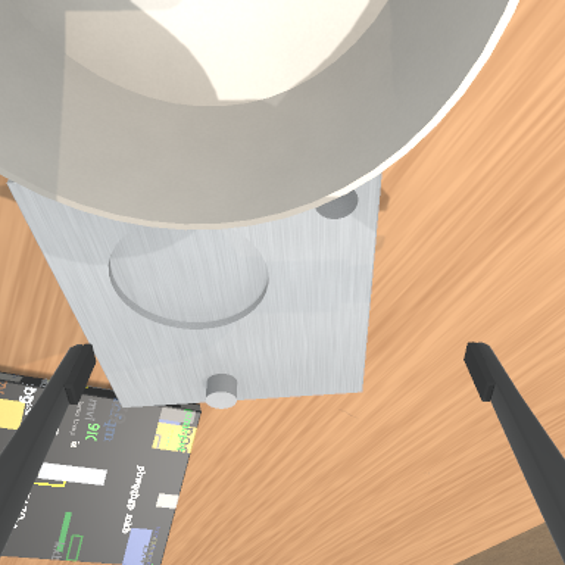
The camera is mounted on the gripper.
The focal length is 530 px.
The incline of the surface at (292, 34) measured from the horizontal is 0 degrees.
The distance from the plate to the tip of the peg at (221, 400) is 8 millimeters.
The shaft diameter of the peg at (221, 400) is 12 millimeters.
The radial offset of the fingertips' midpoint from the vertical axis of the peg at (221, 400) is 75 millimeters.
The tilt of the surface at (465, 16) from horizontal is 87 degrees.
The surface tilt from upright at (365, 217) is 90 degrees.
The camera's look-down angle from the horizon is 44 degrees.
